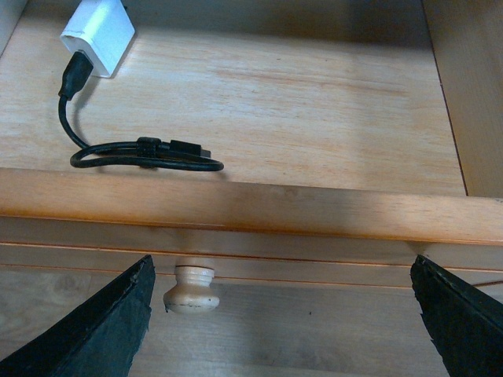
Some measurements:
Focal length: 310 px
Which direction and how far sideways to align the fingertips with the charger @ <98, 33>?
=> 10.9 centimeters to the left.
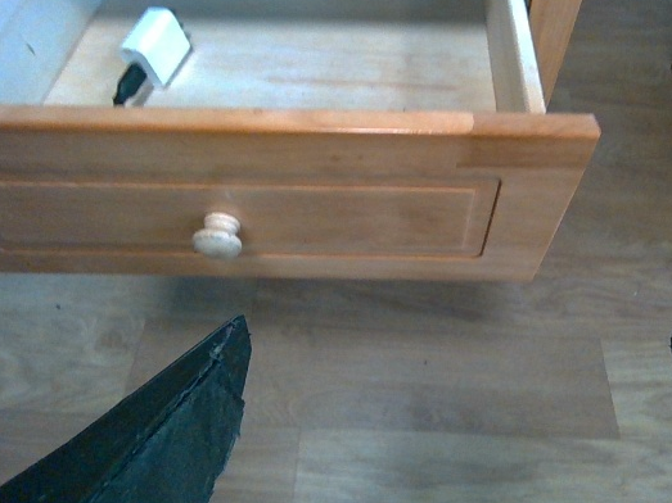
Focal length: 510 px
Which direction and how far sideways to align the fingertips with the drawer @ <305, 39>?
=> 9.5 centimeters to the left.
